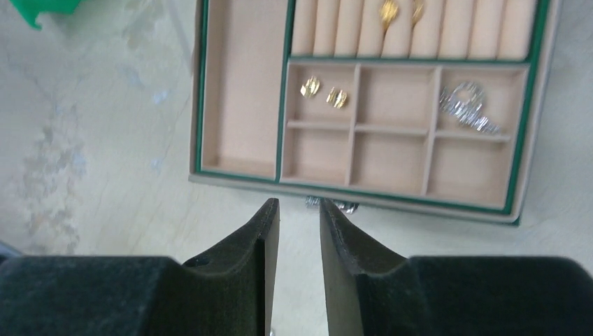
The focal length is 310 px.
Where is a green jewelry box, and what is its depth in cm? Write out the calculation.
Position in the image: (380, 152)
Endpoints: (194, 98), (540, 111)
Size in pixels = sqrt((540 - 194)**2 + (111 - 98)**2) = 346 px
Actual size ~ 22.2 cm
Distance from the camera = focal length * actual size / size in pixels = 310 * 22.2 / 346 = 19.9 cm
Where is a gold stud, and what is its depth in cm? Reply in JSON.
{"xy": [310, 87], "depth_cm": 21.6}
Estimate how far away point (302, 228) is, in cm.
27.7
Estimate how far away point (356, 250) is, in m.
0.083
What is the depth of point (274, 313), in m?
0.295
